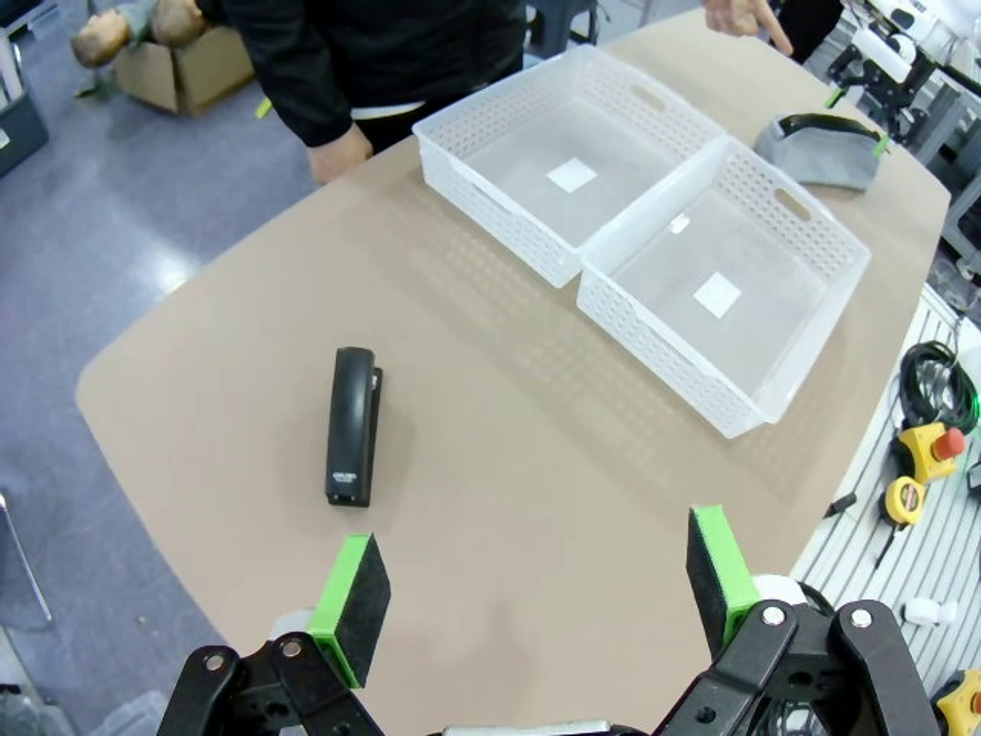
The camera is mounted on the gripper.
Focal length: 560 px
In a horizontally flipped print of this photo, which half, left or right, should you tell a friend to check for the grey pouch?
left
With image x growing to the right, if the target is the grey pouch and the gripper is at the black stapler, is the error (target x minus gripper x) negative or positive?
positive
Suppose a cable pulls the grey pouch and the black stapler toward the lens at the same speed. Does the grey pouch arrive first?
no
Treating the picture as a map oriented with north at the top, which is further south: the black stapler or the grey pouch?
the black stapler
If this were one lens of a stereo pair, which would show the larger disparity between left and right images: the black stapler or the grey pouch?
the black stapler
